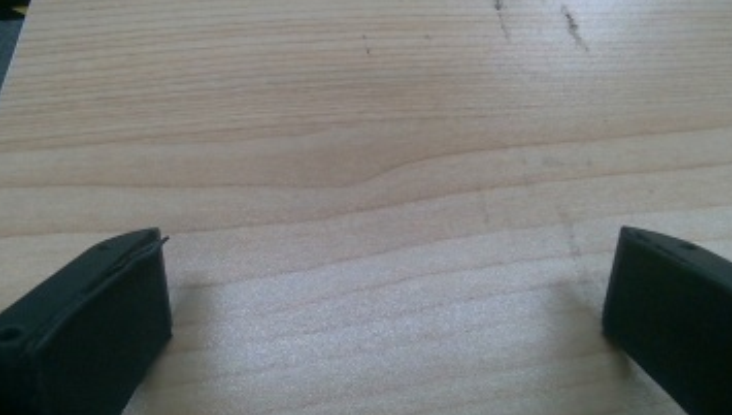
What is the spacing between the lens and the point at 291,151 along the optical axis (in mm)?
122

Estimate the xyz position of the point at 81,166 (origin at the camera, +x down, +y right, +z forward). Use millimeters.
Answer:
(-11, -77, 116)

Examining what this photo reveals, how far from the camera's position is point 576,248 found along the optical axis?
0.114 meters

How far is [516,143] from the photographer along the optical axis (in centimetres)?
12.7

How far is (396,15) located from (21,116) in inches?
4.58

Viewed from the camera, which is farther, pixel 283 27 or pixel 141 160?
pixel 283 27

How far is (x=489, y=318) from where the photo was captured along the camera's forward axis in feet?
0.344

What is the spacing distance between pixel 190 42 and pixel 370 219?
0.266ft

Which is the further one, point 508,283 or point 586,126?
point 586,126

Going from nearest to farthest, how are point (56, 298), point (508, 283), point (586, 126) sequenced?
point (56, 298) → point (508, 283) → point (586, 126)

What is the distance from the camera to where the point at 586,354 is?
0.102 metres

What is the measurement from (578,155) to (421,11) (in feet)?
0.219

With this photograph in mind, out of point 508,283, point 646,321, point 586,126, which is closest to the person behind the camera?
point 646,321

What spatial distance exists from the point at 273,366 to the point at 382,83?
8.4 cm

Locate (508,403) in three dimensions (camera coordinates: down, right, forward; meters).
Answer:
(0.042, 0.030, 0.096)

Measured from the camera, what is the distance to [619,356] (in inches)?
3.99

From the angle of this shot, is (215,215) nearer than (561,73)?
Yes

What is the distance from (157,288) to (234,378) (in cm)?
3.0

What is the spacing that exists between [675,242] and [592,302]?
0.099 feet

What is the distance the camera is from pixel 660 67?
141 millimetres

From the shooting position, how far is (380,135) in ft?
0.412

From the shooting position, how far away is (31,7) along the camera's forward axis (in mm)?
141

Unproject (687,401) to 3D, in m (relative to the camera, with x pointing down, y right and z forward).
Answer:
(0.032, 0.054, 0.077)
